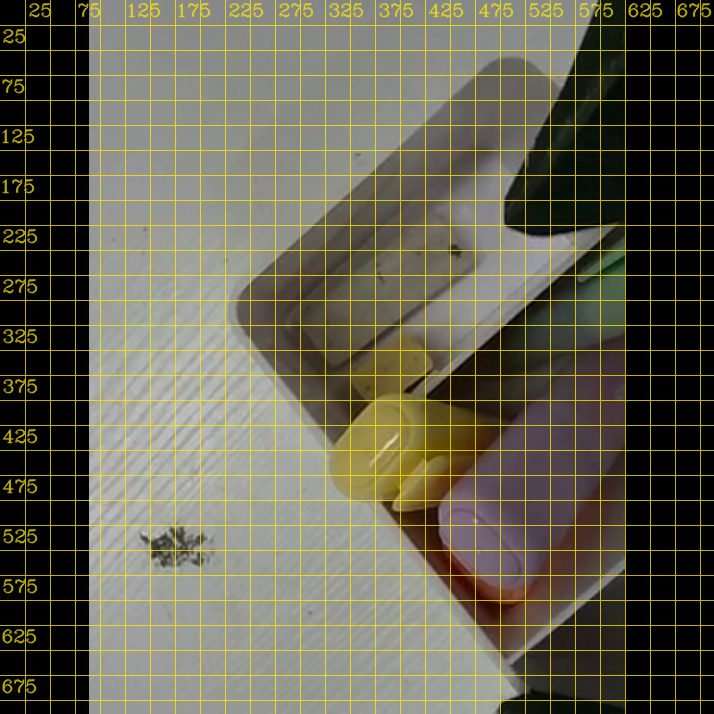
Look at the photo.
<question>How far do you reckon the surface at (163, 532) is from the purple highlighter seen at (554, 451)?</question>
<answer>154 mm</answer>
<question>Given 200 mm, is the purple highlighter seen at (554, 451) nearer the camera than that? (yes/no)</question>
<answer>yes</answer>
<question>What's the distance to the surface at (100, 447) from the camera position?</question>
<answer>269 mm</answer>
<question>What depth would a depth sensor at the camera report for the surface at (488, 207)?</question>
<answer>261 mm</answer>
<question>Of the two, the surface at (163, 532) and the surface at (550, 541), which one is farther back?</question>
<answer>the surface at (163, 532)</answer>
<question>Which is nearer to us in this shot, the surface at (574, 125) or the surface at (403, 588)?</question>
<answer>the surface at (574, 125)</answer>
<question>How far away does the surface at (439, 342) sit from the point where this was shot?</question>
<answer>258 mm</answer>
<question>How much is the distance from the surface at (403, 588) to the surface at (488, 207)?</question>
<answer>126 mm</answer>
